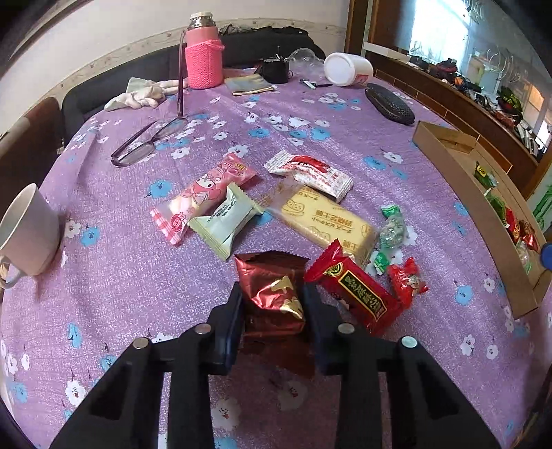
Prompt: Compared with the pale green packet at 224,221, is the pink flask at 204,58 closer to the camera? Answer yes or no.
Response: No.

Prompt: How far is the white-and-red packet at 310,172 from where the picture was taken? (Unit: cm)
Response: 17.0 centimeters.

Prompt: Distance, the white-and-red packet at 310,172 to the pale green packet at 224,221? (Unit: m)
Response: 0.082 meters.

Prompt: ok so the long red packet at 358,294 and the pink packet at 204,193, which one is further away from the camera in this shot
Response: The pink packet.

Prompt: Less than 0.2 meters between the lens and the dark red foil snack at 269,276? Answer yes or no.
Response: Yes.

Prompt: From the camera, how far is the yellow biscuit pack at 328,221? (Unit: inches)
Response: 6.0 inches.

